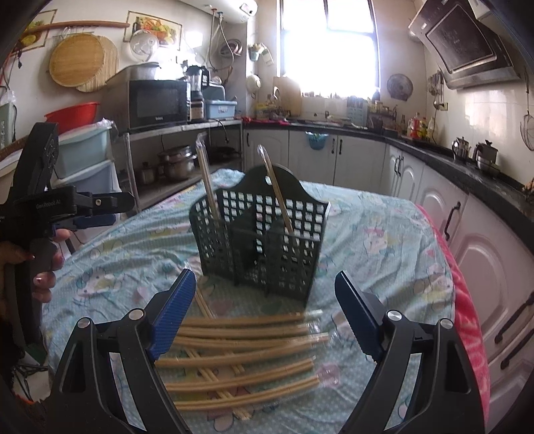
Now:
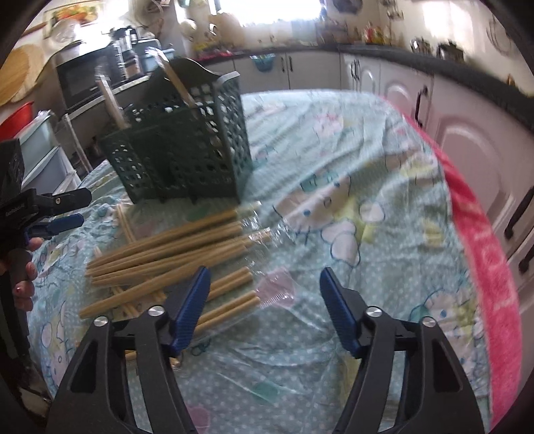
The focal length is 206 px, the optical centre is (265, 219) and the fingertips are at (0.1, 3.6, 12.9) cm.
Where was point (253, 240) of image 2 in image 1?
[317, 341]
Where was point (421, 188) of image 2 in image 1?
[434, 310]
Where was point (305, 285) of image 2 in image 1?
[347, 375]
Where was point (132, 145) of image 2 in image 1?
[228, 237]
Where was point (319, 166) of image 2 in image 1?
[366, 286]
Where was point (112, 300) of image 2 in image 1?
[189, 362]
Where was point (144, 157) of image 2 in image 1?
[235, 249]
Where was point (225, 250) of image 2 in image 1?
[297, 345]
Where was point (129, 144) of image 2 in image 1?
[225, 234]
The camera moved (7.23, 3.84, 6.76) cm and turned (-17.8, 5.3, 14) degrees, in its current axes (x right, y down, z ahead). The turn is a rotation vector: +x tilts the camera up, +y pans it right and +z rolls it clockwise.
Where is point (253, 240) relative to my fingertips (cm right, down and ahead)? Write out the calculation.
Same point in image 1: (317, 341)
Lens distortion: too large to triangulate
Estimated depth ≈ 17.0 cm
Right of the camera = (x − centre x) × depth / focal length = (253 − 265) × 17.0 / 206 = -1.0 cm
Down from the camera = (y − centre y) × depth / focal length = (240 − 219) × 17.0 / 206 = 1.7 cm
From the fingertips = (right, down, depth) − fingertips = (-1.0, 1.7, 17.0) − (0.1, 3.6, 12.9) = (-1.1, -1.9, 4.1) cm
Is that point where the fingertips would close? no
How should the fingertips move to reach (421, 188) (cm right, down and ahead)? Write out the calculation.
Same point in image 1: (434, 310)
Lens distortion: too large to triangulate
Estimated depth ≈ 18.1 cm
Right of the camera ≈ 17.6 cm
Down from the camera ≈ -3.6 cm
From the fingertips = (right, down, depth) − fingertips = (17.6, -3.6, 18.1) − (0.1, 3.6, 12.9) = (17.5, -7.2, 5.2) cm
Is that point where the fingertips would close? no
